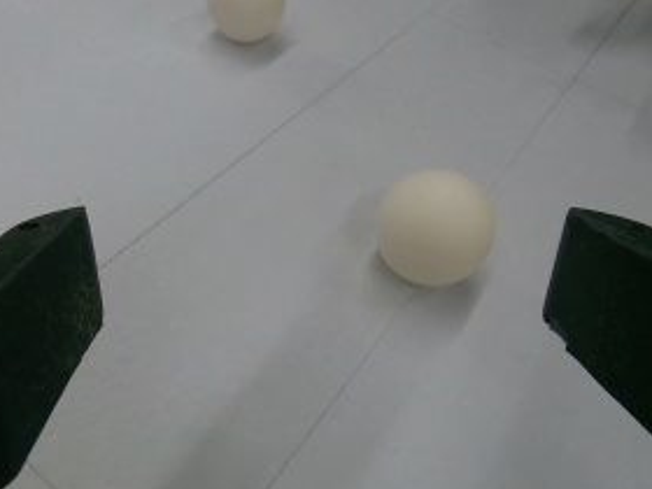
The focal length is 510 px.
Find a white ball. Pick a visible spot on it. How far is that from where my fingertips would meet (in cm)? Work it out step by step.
Where the fingertips would meet: pixel (312, 252), depth ≈ 10.8 cm
White ball: pixel (436, 210), depth ≈ 16.2 cm
Ahead = object depth − fingertip depth = 16.2 − 10.8 = 5.4 cm
Right of the fingertips ≈ 4.2 cm
Down from the fingertips ≈ -1.6 cm
Distance = √(ahead² + right² + down²) = √(5.4² + 4.2² + (-1.6)²) = 7.0 cm
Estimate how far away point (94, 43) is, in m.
0.252
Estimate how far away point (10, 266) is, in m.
0.071
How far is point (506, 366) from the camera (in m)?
0.171
